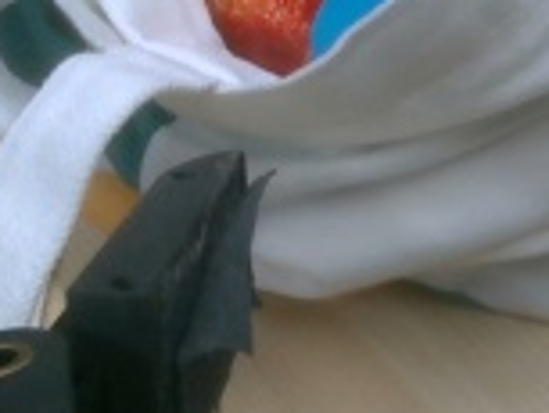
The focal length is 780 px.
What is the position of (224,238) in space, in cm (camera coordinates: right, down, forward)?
(-0.5, 0.4, 9.2)

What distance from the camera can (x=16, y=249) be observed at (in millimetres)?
101

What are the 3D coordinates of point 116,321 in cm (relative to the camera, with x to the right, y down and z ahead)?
(-1.4, 1.0, 7.3)

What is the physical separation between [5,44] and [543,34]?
0.533ft

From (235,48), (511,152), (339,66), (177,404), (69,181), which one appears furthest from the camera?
(235,48)

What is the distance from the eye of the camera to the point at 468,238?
0.562 feet

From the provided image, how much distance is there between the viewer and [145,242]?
81mm

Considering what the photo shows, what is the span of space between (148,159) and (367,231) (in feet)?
0.168

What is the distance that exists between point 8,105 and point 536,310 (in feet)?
0.510

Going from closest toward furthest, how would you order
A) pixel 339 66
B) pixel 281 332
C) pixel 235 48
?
pixel 339 66, pixel 235 48, pixel 281 332

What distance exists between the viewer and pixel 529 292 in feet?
0.669

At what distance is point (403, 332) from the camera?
8.54 inches

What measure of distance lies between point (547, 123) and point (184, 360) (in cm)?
11.6

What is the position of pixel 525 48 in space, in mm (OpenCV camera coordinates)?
(48, -30, 142)

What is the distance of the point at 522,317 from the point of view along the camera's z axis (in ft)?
0.700

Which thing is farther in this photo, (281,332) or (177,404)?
(281,332)

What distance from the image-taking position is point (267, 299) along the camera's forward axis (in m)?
0.230

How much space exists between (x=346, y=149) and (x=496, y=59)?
0.037 metres

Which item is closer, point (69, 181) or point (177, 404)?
point (177, 404)

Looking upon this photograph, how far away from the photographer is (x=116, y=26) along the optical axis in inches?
6.85

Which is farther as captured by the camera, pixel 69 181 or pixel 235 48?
pixel 235 48

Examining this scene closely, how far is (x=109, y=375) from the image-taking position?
74mm

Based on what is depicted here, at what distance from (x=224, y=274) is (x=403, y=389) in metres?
0.131
